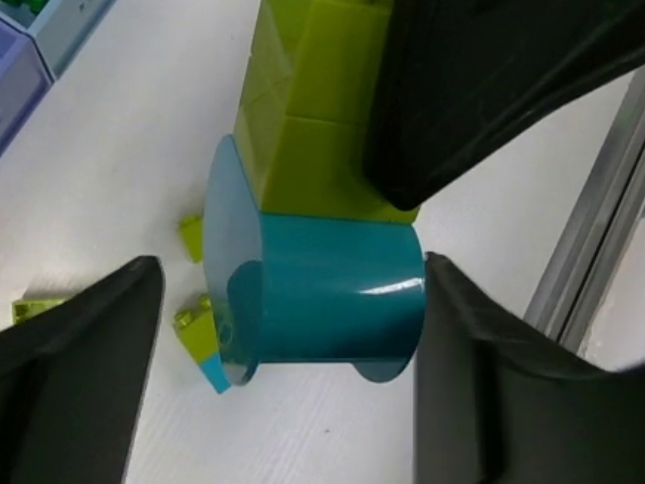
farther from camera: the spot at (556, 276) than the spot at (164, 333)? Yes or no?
Yes.
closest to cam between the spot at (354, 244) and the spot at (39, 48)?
The spot at (354, 244).
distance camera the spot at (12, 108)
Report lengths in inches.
~10.4 inches.
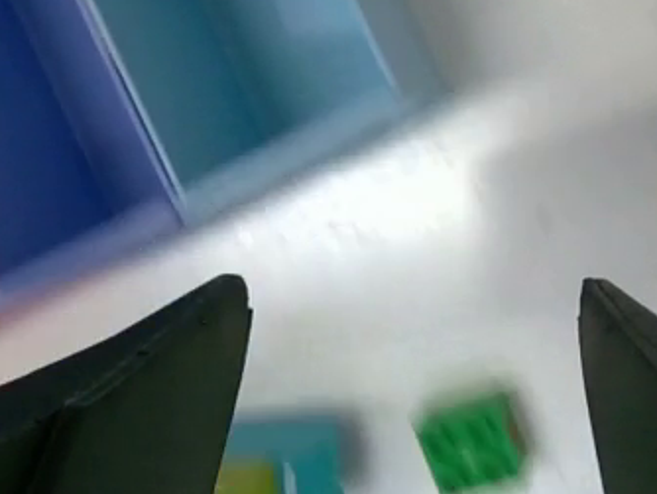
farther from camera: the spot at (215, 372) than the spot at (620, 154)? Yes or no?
No.
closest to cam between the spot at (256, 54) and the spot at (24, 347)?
The spot at (256, 54).
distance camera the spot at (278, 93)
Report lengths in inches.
~11.4 inches.
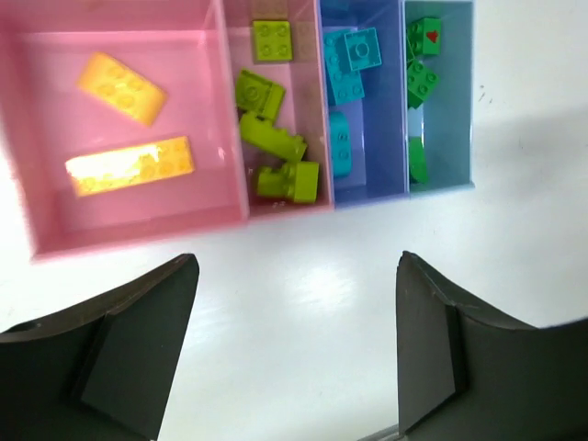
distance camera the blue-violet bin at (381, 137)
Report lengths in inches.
~13.8 inches.
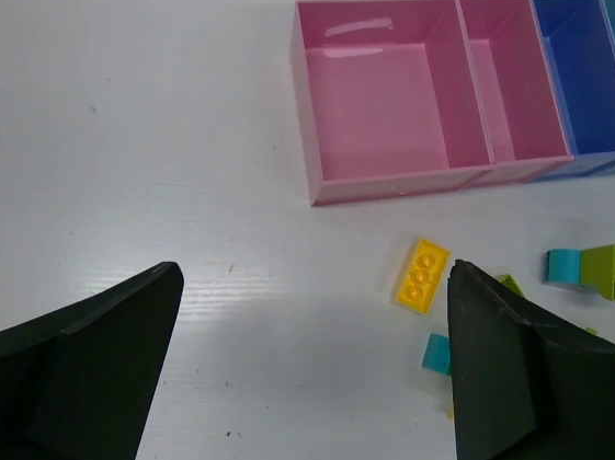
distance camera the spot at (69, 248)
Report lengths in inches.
~14.7 inches.
